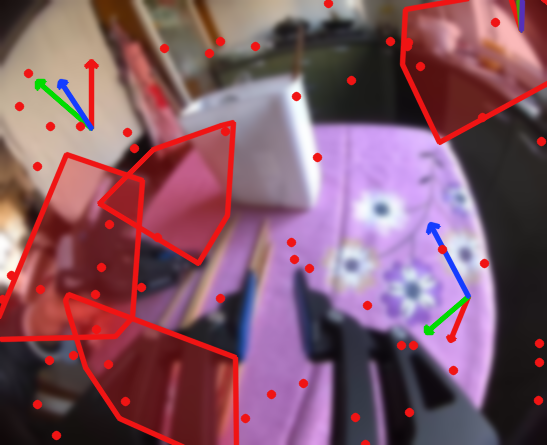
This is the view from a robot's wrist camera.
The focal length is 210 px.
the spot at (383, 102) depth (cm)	135
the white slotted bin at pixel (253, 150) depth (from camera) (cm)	21
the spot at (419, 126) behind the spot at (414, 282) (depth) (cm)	75
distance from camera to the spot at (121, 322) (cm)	25
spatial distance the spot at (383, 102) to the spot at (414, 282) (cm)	179
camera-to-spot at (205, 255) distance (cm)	27
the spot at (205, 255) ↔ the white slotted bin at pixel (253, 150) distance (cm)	15
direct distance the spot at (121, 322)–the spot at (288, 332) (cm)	27
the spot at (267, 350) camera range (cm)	18
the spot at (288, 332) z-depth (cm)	19
